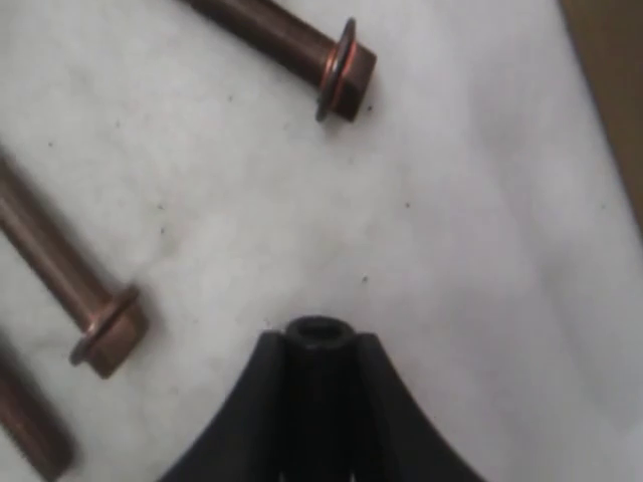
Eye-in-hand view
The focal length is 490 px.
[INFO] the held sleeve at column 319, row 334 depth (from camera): 11.3 centimetres
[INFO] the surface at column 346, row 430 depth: 10.5 centimetres
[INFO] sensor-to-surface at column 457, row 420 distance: 14.3 centimetres
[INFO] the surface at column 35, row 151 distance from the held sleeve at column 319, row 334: 8.3 centimetres
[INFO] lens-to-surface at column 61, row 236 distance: 12.4 centimetres
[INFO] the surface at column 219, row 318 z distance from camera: 13.4 centimetres
